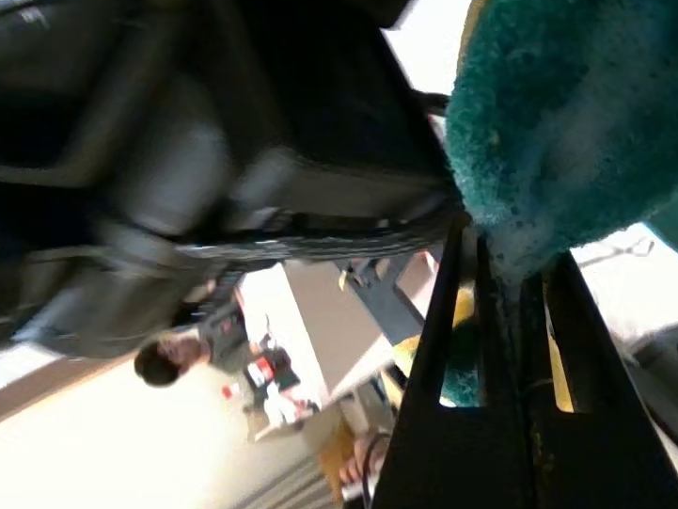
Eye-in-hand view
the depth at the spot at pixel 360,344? 5.5ft or so.
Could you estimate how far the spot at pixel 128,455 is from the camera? I'd say 11.1ft.
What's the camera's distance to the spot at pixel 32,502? 10.7ft, roughly.
